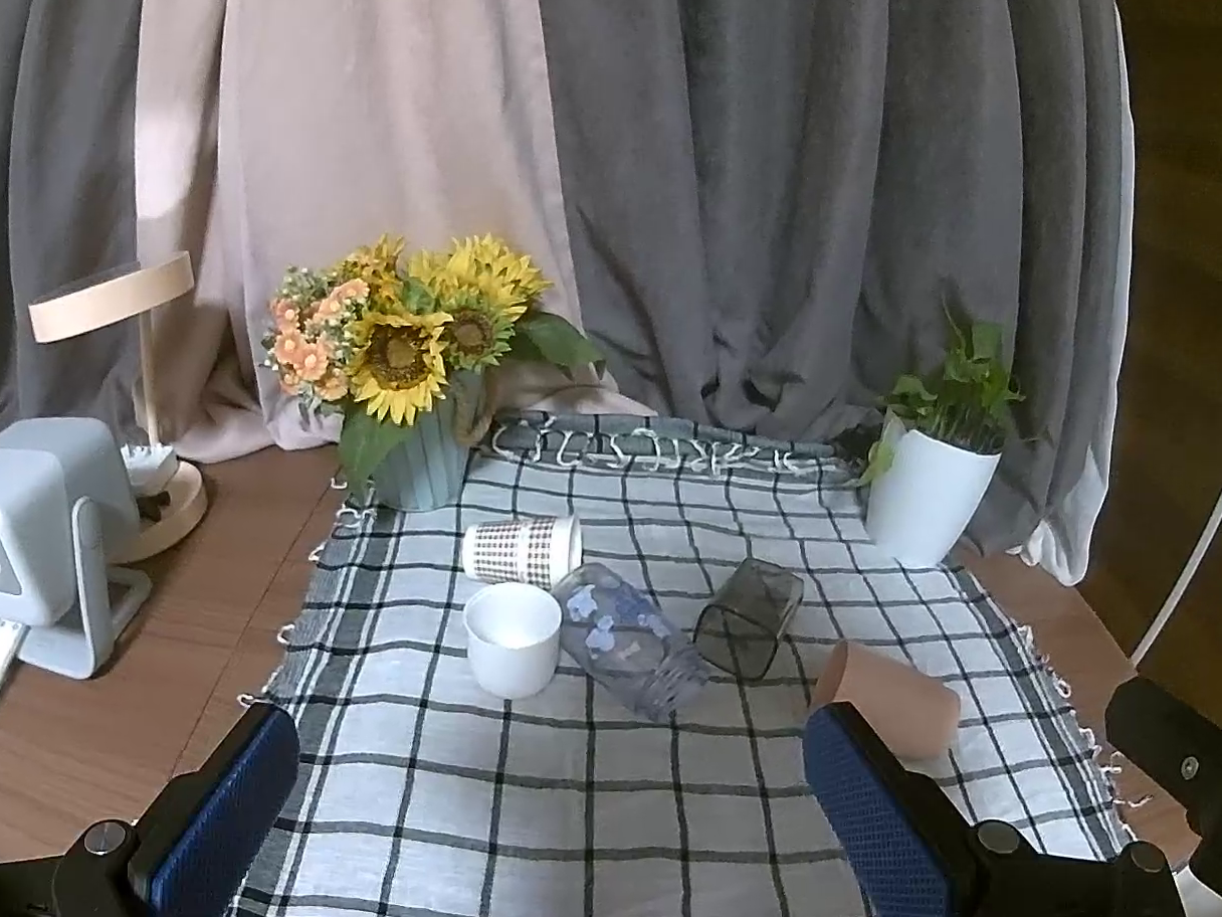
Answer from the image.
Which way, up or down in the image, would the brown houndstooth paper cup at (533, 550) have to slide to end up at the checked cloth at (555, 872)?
Down

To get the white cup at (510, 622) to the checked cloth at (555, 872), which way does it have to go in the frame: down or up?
Down

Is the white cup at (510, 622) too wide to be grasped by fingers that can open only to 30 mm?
Yes

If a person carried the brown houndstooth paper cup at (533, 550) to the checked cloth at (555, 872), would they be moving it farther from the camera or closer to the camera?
Closer

